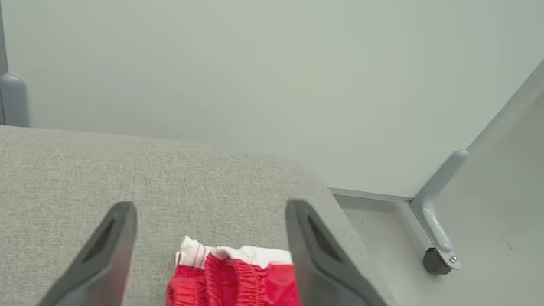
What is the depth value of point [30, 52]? about 57.4 centimetres
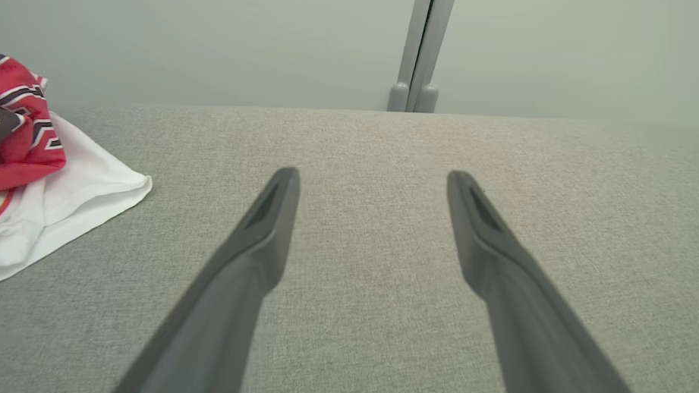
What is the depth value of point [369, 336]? about 22.0 centimetres
